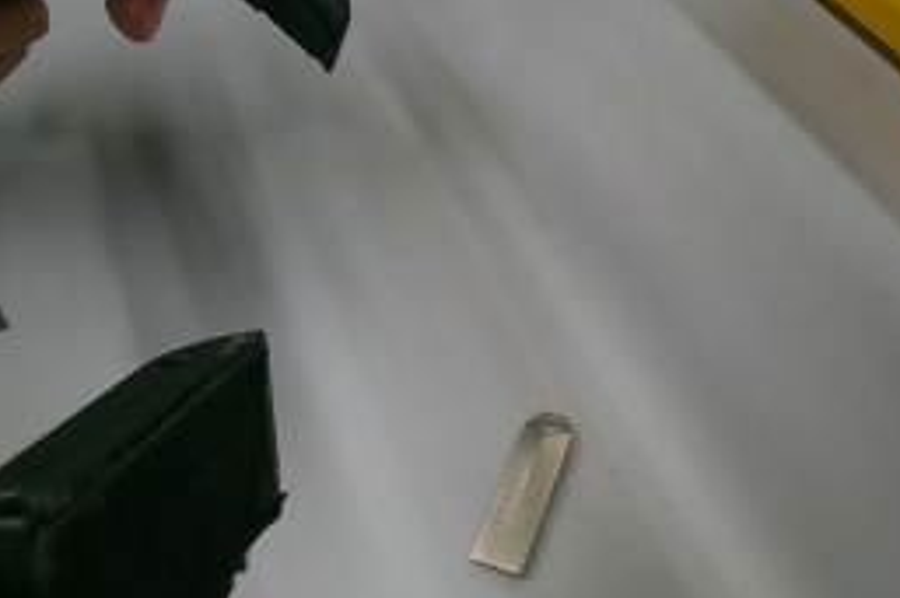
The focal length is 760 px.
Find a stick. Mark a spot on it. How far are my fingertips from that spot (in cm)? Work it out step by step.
Where the fingertips would meet: at (626, 344), depth ≈ 11.2 cm
Stick: at (523, 494), depth ≈ 17.8 cm
Ahead = object depth − fingertip depth = 17.8 − 11.2 = 6.6 cm
Right of the fingertips ≈ -1.9 cm
Down from the fingertips ≈ 3.9 cm
Total distance = √(ahead² + right² + down²) = √(6.6² + (-1.9)² + 3.9²) = 7.9 cm
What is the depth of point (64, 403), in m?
0.21
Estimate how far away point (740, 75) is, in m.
0.25
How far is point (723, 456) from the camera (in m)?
0.18
